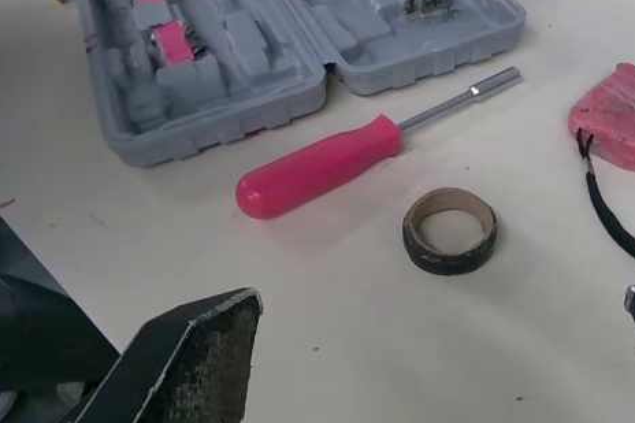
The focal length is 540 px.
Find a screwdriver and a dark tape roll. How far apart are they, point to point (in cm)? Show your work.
Screwdriver: at (275, 189), depth ≈ 25.8 cm
Dark tape roll: at (437, 262), depth ≈ 24.3 cm
Difference in the image plane ≈ 8.4 cm
Depth difference = 25.8 - 24.3 = 1.5 cm
Distance = √(difference in the image plane² + depth difference²) = √(8.4² + 1.5²) = 8.5 cm
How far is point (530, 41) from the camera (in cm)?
35.4
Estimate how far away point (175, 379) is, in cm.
6.5
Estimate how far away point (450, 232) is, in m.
0.262
